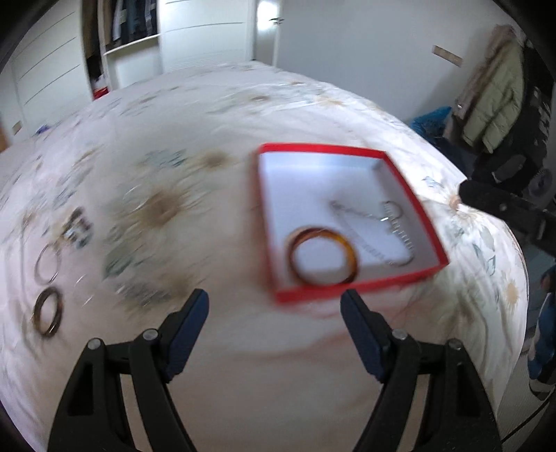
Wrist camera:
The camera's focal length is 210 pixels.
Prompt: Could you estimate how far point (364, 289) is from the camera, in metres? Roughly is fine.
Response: about 0.19 metres

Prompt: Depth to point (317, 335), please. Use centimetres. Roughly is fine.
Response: about 18 centimetres

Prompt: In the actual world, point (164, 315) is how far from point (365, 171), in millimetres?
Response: about 340 millimetres

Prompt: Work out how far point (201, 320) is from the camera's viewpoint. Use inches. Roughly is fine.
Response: about 4 inches

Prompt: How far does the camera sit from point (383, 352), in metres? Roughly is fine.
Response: about 0.06 metres

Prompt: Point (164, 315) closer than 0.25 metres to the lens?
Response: yes

